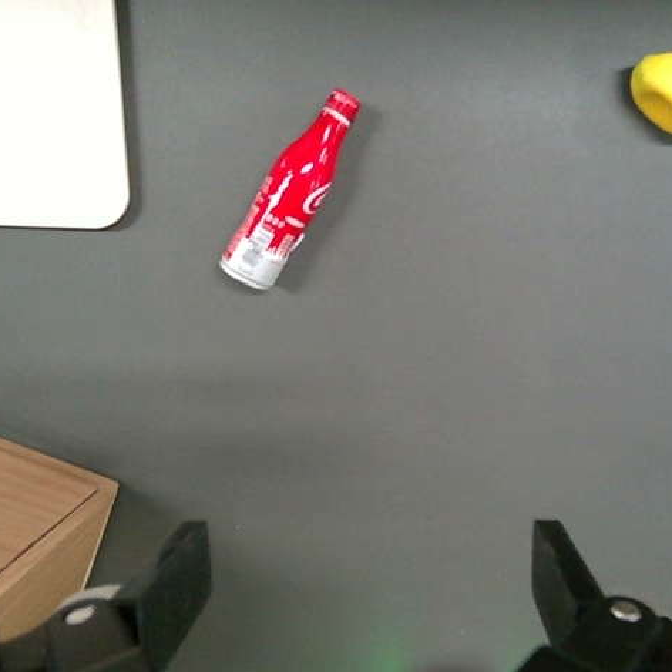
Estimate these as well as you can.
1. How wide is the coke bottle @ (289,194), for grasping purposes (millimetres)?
about 52 mm
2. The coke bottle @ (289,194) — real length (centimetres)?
about 18.9 cm
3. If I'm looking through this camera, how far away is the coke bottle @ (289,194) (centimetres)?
about 47.5 cm
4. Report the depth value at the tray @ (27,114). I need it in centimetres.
about 49.9 cm
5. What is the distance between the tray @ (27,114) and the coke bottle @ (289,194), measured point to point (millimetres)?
about 260 mm
